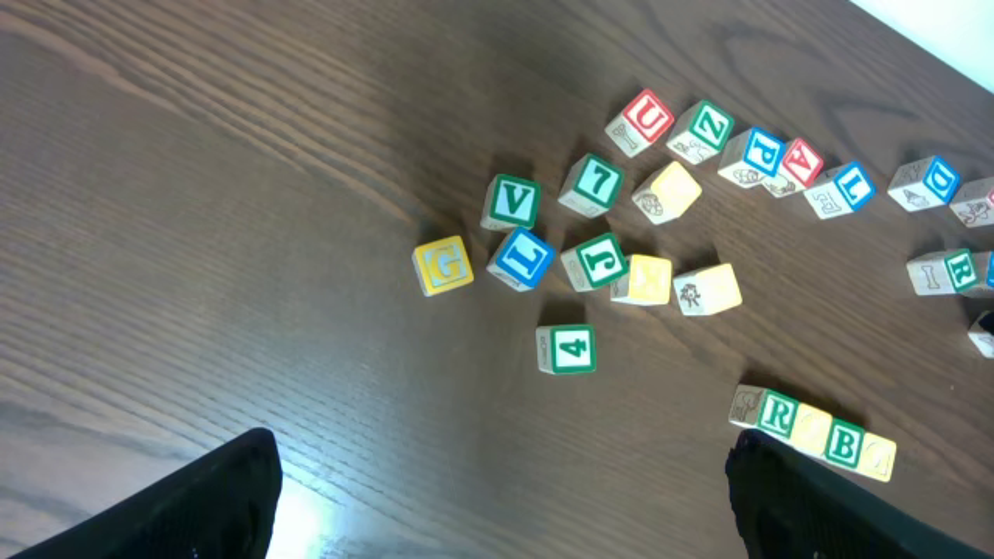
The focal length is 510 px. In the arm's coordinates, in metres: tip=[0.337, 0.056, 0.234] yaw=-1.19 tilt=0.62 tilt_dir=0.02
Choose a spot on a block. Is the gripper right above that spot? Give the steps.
Block: at (440, 256)
Where the gripper would land: (408, 373)
Gap right in the image ≈ 0.015 m
Gap up in the image ≈ 0.073 m
Image right, in the arm's axes = (cos(yaw), sin(yaw)) = (cos(-1.19), sin(-1.19)) = (0.372, -0.928)
Image up, in the arm's axes = (-sin(yaw), cos(yaw)) = (0.928, 0.372)
Move = gap right × image right + gap up × image up = 0.015 × (0.372, -0.928) + 0.073 × (0.928, 0.372) = (0.073, 0.013) m
Target = tip + move = (0.337, 0.056) + (0.073, 0.013) = (0.410, 0.069) m
Length of the move = √(0.073² + 0.013²) = 0.074 m
Lined up (within 0.02 m)? 0.074 ≥ 0.02, so no
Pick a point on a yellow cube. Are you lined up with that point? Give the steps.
Yellow cube: at (640, 288)
Where the gripper would land: (408, 373)
Gap right in the image ≈ 0.149 m
Gap up in the image ≈ 0.058 m
Image right, in the arm's axes = (cos(yaw), sin(yaw)) = (cos(-1.19), sin(-1.19)) = (0.372, -0.928)
Image up, in the arm's axes = (-sin(yaw), cos(yaw)) = (0.928, 0.372)
Move = gap right × image right + gap up × image up = 0.149 × (0.372, -0.928) + 0.058 × (0.928, 0.372) = (0.109, -0.117) m
Target = tip + move = (0.337, 0.056) + (0.109, -0.117) = (0.446, -0.061) m
Length of the move = √(0.109² + (-0.117)²) = 0.160 m
Lined up (within 0.02 m)? 0.160 ≥ 0.02, so no
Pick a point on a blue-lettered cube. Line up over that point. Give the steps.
Blue-lettered cube: at (754, 149)
Where the gripper would land: (408, 373)
Gap right in the image ≈ 0.242 m
Gap up in the image ≈ 0.163 m
Image right, in the arm's axes = (cos(yaw), sin(yaw)) = (cos(-1.19), sin(-1.19)) = (0.372, -0.928)
Image up, in the arm's axes = (-sin(yaw), cos(yaw)) = (0.928, 0.372)
Move = gap right × image right + gap up × image up = 0.242 × (0.372, -0.928) + 0.163 × (0.928, 0.372) = (0.241, -0.164) m
Target = tip + move = (0.337, 0.056) + (0.241, -0.164) = (0.578, -0.108) m
Length of the move = √(0.241² + (-0.164)²) = 0.292 m
Lined up before moving (within 0.02 m)? 0.292 ≥ 0.02, so no
